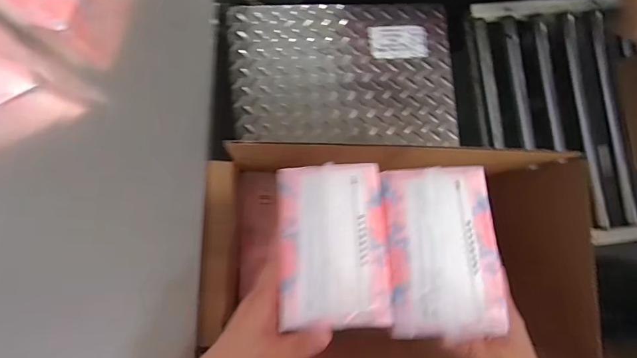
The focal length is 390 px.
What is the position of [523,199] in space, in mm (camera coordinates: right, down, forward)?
(292, 29, 558)

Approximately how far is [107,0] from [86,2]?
0.05 metres

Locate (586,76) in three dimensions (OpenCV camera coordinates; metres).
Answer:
(0.642, -0.247, 0.928)

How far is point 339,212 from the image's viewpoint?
0.32m

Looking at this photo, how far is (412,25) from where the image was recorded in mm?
854

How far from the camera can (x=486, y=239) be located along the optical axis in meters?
0.31

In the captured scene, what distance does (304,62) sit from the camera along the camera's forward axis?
2.752ft

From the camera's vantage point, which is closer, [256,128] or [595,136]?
[256,128]

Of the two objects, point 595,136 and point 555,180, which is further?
point 595,136

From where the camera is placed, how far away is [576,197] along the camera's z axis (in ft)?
1.61

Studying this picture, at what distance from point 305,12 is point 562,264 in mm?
680

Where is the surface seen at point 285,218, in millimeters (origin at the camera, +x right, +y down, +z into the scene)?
(-28, 33, 331)

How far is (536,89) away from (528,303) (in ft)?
1.99

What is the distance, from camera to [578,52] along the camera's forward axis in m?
0.92

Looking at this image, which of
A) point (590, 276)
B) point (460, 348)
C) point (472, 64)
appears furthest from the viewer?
point (472, 64)

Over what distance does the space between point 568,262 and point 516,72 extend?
0.56 m

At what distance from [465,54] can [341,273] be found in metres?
0.81

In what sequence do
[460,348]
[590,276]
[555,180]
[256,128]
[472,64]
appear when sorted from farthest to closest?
[472,64]
[256,128]
[555,180]
[590,276]
[460,348]

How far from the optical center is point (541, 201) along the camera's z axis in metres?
0.54

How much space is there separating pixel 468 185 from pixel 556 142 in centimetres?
74.1

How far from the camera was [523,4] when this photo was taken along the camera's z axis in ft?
3.02

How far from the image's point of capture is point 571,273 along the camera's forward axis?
487 mm
